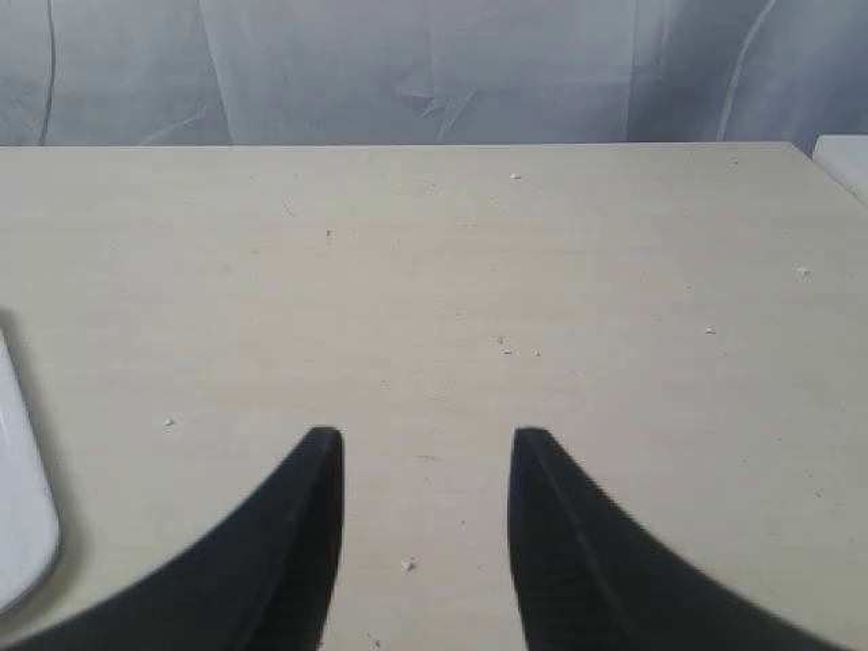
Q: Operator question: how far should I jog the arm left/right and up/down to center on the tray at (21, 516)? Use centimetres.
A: left by 18.6 and down by 13.0
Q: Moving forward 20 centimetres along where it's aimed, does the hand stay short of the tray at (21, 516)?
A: No.
